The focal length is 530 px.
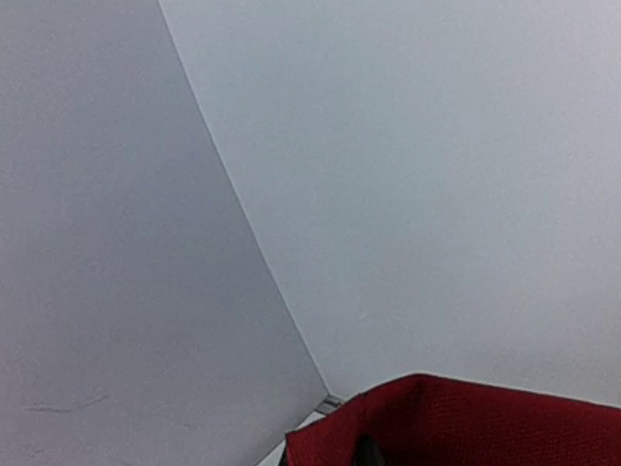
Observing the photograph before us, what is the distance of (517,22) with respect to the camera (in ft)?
1.186

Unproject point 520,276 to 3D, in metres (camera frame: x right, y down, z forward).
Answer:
(0.205, 0.045, 0.490)

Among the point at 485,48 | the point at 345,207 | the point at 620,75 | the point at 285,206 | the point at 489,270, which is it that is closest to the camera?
the point at 620,75

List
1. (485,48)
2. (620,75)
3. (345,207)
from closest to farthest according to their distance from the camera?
1. (620,75)
2. (485,48)
3. (345,207)

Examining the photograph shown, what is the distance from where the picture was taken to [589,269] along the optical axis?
1.401 feet

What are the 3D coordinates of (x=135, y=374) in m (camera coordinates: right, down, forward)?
(-0.247, 0.202, 0.704)

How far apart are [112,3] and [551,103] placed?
57.9cm

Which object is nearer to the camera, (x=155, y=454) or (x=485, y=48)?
(x=485, y=48)

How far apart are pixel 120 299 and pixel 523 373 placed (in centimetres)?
52.1

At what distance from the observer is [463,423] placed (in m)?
0.116

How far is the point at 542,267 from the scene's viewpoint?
1.531ft

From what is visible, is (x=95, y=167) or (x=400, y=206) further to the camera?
(x=95, y=167)

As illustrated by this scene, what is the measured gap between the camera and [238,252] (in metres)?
0.810

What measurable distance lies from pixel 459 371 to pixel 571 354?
0.565ft

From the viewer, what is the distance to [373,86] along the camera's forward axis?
50.3 centimetres

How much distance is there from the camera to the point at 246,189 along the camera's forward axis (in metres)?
0.772

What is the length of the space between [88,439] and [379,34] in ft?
2.076

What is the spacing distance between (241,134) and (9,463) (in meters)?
0.555

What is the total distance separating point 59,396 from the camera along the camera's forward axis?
2.076 feet

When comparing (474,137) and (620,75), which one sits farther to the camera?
(474,137)

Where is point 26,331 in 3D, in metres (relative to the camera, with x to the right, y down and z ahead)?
(-0.362, 0.131, 0.604)

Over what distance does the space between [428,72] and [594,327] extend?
289mm

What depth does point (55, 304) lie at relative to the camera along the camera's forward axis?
0.630m
